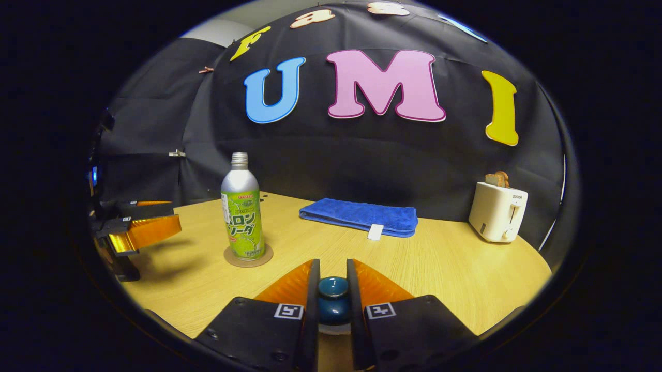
Question: Need to know if pixel column 197, row 201 is further from the camera than the bottle at column 240, row 217. Answer in JSON.
Answer: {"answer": true}

Question: Looking at this photo, what's the depth of the wooden table at column 439, row 268 (inches)? No need to be exact. Answer in JSON.
Answer: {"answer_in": 9}

Question: What's the z-distance of pixel column 364, row 206 from the camera (inches)? No need to be exact. Answer in JSON.
Answer: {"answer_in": 23}

Question: Order the coaster at column 250, row 263 and the folded blue towel at column 362, row 214 by distance to the camera: which is closest? Answer in JSON.
Answer: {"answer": "coaster"}

Question: Taking 1.7 inches as the threshold, is the dark teal lid at column 333, row 305 beyond it from the camera? Answer in JSON.
Answer: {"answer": true}

Question: From the camera, how far is pixel column 235, row 287 (inches)? No need to be exact. Answer in JSON.
Answer: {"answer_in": 7}

